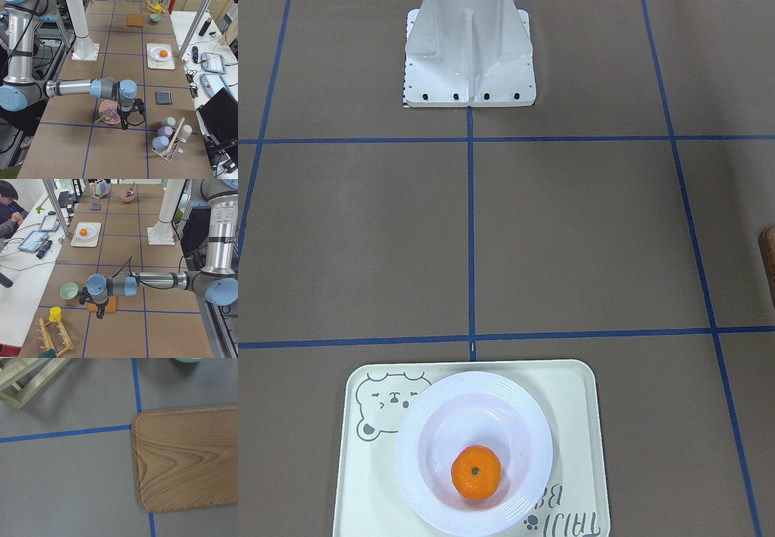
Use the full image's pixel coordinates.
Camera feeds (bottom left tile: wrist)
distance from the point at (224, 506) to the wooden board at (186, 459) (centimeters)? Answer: I'd say 14.0 centimeters.
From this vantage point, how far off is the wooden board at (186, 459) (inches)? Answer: 14.6 inches from the camera.
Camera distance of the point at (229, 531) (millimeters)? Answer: The camera is 383 millimeters from the point at (229, 531).
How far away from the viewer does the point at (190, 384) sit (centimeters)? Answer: Close to 38.6 centimeters.
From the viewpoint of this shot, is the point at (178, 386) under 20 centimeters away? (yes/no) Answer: No.
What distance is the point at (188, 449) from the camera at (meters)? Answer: Maybe 0.370 meters.
